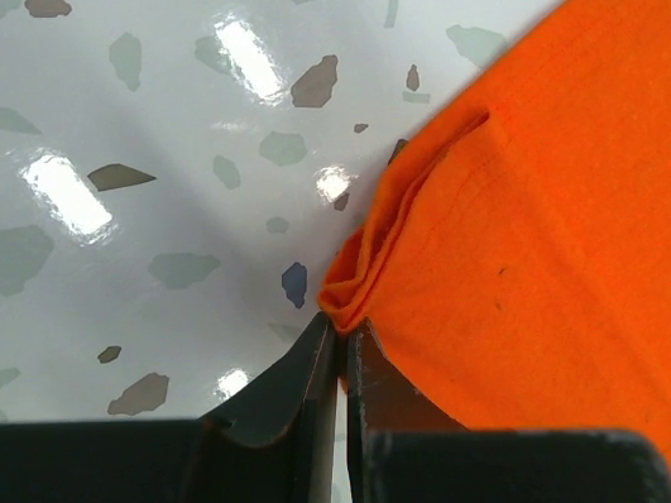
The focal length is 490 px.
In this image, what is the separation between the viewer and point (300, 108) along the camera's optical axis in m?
0.163

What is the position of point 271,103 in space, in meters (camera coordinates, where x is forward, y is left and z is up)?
(0.161, 0.021, 0.048)

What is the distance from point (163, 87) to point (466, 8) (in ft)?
0.349

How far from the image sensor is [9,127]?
0.147m

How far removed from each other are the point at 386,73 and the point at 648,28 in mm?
111

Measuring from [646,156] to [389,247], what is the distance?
117 millimetres

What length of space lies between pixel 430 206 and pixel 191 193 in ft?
0.268

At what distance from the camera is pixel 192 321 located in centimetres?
16.8

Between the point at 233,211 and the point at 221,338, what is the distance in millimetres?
43

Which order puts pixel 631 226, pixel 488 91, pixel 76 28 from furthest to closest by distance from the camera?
1. pixel 631 226
2. pixel 488 91
3. pixel 76 28

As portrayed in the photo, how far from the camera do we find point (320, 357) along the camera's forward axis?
0.356 feet

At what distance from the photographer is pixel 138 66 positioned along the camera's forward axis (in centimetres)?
15.1

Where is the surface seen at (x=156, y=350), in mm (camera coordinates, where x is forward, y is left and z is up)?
(167, 59, -33)

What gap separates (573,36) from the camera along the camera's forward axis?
17.8cm

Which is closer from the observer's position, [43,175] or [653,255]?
[43,175]

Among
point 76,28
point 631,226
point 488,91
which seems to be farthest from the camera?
point 631,226

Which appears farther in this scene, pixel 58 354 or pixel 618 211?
pixel 618 211

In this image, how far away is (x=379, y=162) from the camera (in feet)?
0.565

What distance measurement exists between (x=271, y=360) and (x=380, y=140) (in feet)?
0.283

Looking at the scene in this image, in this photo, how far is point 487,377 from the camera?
0.193 m

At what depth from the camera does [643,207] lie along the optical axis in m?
0.196

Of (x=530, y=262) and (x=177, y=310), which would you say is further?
(x=530, y=262)

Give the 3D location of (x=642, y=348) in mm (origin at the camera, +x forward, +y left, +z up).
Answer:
(206, -135, -43)
